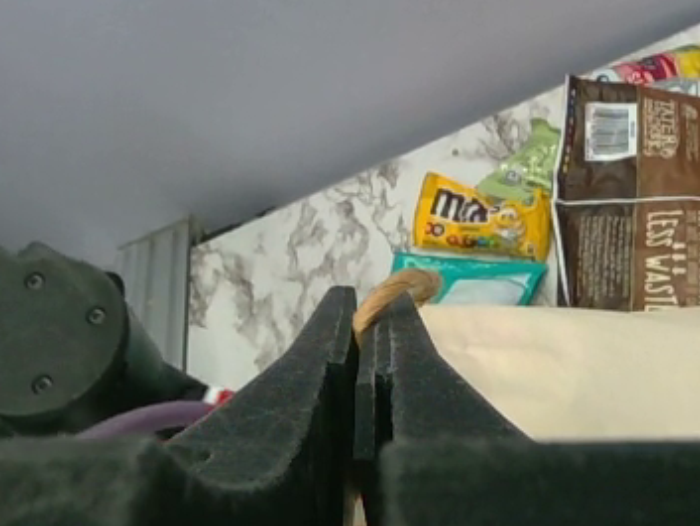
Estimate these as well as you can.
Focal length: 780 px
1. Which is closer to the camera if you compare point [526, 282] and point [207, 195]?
Point [526, 282].
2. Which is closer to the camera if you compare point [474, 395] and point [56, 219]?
Point [474, 395].
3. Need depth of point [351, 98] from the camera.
761mm.
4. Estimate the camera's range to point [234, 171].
815mm.
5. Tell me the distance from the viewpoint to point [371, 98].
763mm.
